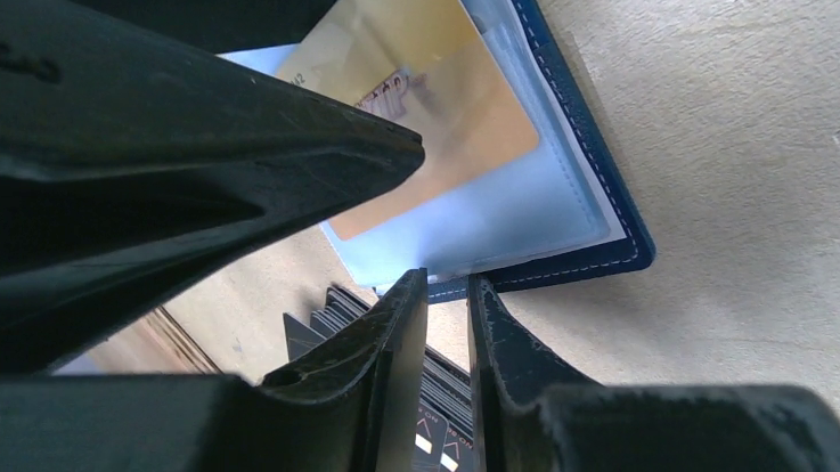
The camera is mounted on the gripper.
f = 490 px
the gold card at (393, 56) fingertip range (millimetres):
68
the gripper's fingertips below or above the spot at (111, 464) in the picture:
above
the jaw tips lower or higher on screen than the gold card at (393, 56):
lower
